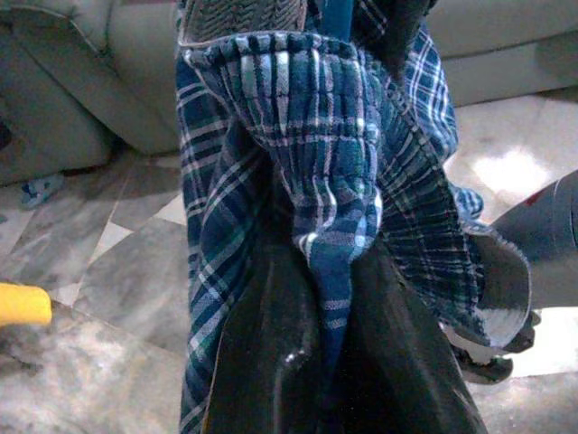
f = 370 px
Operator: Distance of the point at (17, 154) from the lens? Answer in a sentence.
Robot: Relative to the camera, the point at (17, 154) sits at a depth of 96.8 cm.
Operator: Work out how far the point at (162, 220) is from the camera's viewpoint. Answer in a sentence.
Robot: The point at (162, 220) lies at roughly 96.0 cm from the camera.
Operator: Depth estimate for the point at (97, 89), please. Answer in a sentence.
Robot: Along the camera's viewing axis, the point at (97, 89) is 84.1 cm out.
